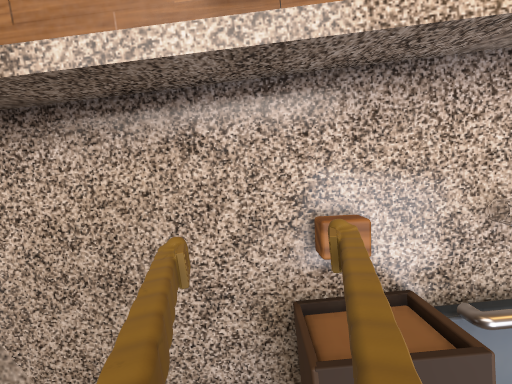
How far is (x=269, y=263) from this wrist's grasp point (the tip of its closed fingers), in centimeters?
29.3

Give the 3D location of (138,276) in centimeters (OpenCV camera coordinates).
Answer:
(-27.0, 19.4, 50.5)

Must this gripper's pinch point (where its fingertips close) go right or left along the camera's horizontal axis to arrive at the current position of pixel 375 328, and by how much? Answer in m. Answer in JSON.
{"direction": "right", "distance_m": 0.042}

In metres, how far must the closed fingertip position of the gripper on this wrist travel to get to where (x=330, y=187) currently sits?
0.311

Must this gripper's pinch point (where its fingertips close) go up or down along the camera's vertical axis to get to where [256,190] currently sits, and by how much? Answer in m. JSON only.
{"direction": "up", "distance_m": 0.060}

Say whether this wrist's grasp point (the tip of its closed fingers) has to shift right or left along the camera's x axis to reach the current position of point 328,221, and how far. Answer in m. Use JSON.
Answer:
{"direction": "right", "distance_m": 0.140}

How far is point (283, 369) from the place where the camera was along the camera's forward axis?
0.516 m

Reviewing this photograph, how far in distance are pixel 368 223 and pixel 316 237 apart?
0.347 ft

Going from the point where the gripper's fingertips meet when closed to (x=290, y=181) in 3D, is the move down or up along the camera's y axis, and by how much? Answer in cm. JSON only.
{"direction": "up", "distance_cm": 7.9}

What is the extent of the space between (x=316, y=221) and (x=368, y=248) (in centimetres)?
11.0

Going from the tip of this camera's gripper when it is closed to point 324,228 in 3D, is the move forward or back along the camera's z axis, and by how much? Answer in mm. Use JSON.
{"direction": "forward", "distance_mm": 204}

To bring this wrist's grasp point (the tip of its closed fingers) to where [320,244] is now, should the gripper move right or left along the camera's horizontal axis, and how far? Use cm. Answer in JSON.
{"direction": "right", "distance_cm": 12.7}

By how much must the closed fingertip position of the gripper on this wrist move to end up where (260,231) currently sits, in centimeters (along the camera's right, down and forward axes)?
(0.8, 3.3, 26.6)

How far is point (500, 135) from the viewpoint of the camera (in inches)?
18.53

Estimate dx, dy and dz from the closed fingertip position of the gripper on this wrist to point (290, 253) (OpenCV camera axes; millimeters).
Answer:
(76, 83, 269)

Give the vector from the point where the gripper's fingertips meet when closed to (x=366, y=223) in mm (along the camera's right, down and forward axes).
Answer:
(213, 5, 201)

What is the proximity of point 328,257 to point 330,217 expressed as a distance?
82 millimetres

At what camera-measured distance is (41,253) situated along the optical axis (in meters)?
0.505

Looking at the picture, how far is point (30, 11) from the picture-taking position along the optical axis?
133.1 centimetres

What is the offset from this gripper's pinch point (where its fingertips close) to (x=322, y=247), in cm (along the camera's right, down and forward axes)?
(13.0, 5.4, 20.9)
